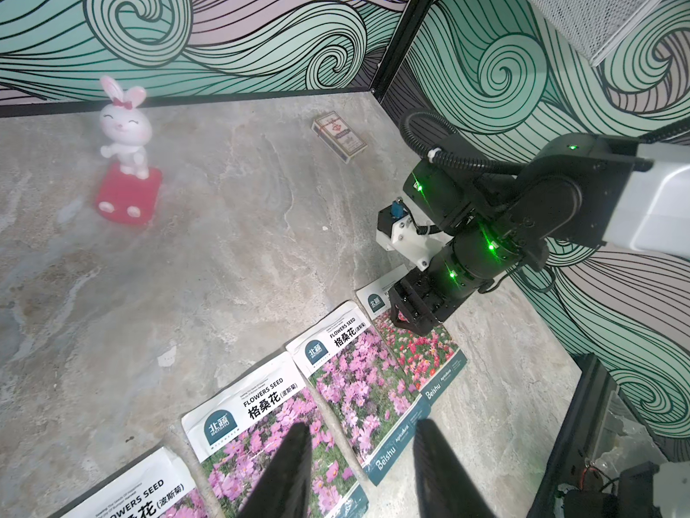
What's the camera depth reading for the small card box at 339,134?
525 mm
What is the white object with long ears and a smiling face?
It is a rabbit figurine.
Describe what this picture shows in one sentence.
A black robot arm with green lights reaches over a row of flower seed packets on a grey marbled surface, with a rabbit figurine and a small card box nearby and swirl-patterned panels behind.
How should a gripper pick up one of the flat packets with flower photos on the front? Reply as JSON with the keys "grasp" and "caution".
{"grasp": "pinch the packet gently by one edge", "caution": "avoid tearing the packet or squeezing its contents"}
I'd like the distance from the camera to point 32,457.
234 mm
